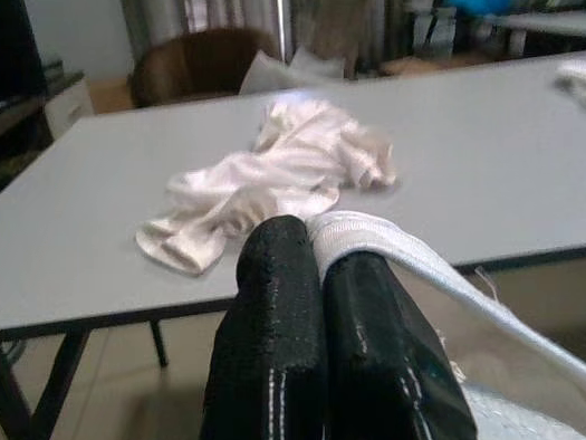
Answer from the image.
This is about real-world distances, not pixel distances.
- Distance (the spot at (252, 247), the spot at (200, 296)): 31.2cm
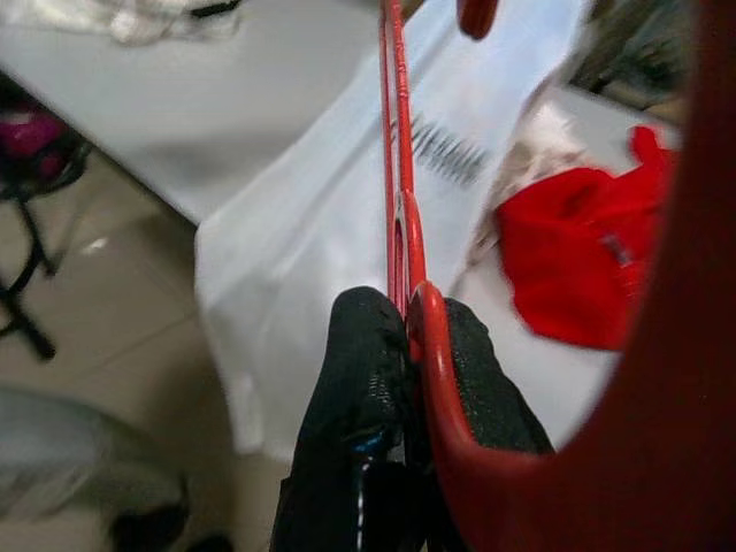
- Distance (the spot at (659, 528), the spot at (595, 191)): 39.3cm
